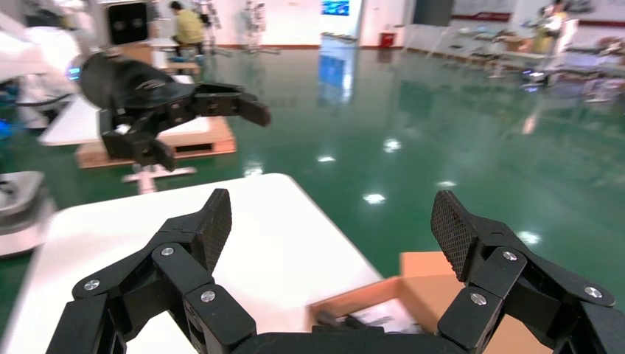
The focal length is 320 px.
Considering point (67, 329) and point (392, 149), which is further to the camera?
point (392, 149)

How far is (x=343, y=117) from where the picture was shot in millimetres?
3057

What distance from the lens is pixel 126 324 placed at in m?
0.09

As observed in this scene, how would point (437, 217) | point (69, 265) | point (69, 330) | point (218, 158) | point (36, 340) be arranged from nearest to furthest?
point (69, 330)
point (437, 217)
point (36, 340)
point (69, 265)
point (218, 158)

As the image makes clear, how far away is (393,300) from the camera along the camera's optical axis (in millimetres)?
546

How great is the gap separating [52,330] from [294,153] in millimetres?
1936

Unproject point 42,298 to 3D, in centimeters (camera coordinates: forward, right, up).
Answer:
(49.0, -41.9, -18.1)

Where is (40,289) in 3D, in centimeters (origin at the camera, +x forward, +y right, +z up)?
(50.1, -43.1, -17.1)

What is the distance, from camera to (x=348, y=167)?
2192 mm

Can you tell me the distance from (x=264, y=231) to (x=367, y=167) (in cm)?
159.8

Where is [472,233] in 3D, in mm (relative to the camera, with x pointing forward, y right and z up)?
(115, 56, -19)

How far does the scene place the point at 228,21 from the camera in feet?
18.25

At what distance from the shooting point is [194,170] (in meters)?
2.02

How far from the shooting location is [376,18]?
6233mm

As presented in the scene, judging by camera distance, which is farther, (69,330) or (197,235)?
(197,235)

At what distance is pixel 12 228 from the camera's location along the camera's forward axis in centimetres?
134.4

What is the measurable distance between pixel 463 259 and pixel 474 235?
13mm

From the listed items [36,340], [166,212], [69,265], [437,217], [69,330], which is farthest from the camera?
[166,212]

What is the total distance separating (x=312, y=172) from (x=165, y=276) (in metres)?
2.01

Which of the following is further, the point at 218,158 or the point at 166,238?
the point at 218,158

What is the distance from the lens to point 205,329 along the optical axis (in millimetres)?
75

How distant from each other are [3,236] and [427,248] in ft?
6.09

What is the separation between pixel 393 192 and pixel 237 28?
4950mm
